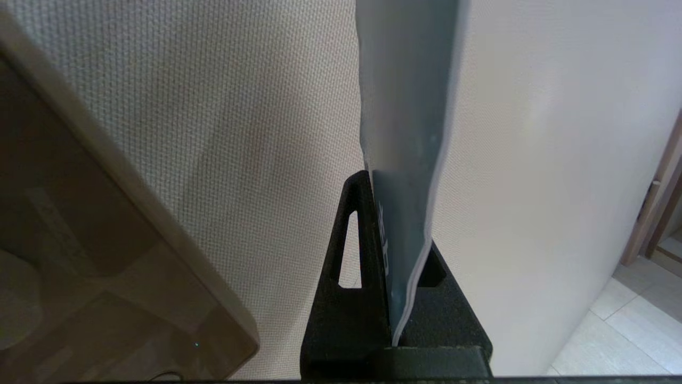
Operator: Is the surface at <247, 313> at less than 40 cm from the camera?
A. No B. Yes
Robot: B
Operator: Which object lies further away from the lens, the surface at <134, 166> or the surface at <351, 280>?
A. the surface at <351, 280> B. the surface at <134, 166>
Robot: A
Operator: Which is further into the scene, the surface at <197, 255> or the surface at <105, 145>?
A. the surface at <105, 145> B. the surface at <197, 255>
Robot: B
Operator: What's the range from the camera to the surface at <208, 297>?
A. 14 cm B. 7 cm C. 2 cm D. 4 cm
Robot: A
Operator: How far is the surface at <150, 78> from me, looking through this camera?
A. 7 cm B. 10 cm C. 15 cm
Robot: B
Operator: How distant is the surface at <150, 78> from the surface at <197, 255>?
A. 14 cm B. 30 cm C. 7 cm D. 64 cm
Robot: C
